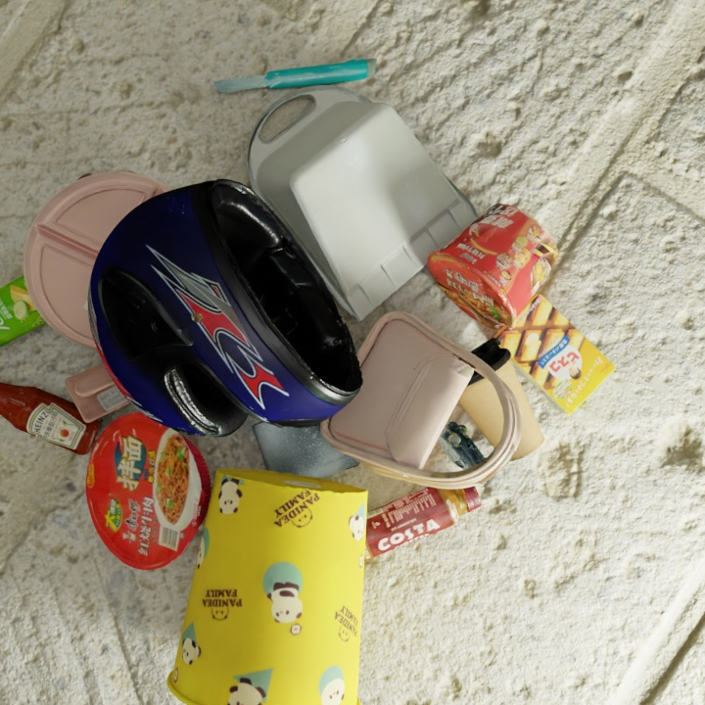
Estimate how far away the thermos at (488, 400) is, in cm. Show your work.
Opposite edges: (473, 349), (517, 459)
Physical size across the view: about 15.1 cm
Size in the image = sqrt((517 - 473)^2 + (459 - 349)^2) = 118 px
Focal length: about 900 px
Depth = focal length * physical size / size in the image = 900 * 15.1 / 118 = 115.2 cm
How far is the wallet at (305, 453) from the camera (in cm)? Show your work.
Opposite edges: (262, 457), (357, 462)
Physical size across the view: about 12.4 cm
Size in the image = sqrt((357 - 262)^2 + (462 - 457)^2) = 95 px
Depth = focal length * physical size / size in the image = 900 * 12.4 / 95 = 117.5 cm
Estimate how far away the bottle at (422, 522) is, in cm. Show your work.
Opposite edges: (366, 535), (477, 490)
Physical size across the view: about 15.4 cm
Size in the image = sqrt((477 - 366)^2 + (535 - 490)^2) = 120 px
Depth = focal length * physical size / size in the image = 900 * 15.4 / 120 = 115.5 cm
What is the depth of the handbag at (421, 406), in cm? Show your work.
Opposite edges: (357, 354), (519, 446)
Physical size across the view: about 22.2 cm
Size in the image = sqrt((519 - 357)^2 + (446 - 354)^2) = 186 px
Depth = focal length * physical size / size in the image = 900 * 22.2 / 186 = 107.4 cm
